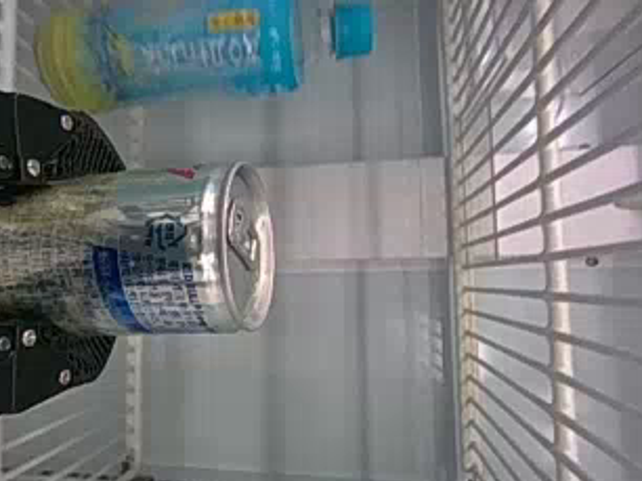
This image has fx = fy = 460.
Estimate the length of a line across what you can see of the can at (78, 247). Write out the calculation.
Real size ≈ 4.4 cm
Opposite edges: (75, 183), (84, 331)
Size in pixels = √((84 − 75)² + (331 − 183)²) = 148 px
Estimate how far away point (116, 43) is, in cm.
26.9
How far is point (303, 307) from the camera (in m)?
0.40
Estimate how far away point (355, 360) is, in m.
0.39
